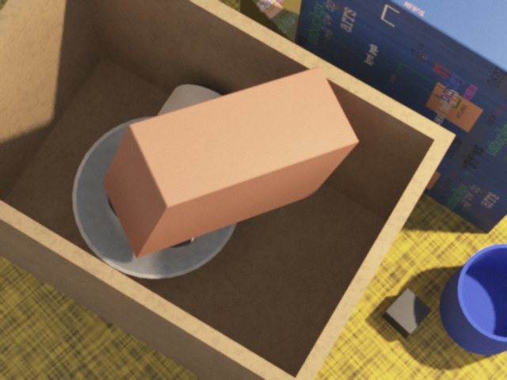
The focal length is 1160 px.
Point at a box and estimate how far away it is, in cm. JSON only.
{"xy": [226, 160], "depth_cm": 71.4}
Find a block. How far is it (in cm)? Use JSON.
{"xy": [406, 313], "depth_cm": 91.7}
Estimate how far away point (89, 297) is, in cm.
84.9
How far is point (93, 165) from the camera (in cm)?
94.4
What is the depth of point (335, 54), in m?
0.831
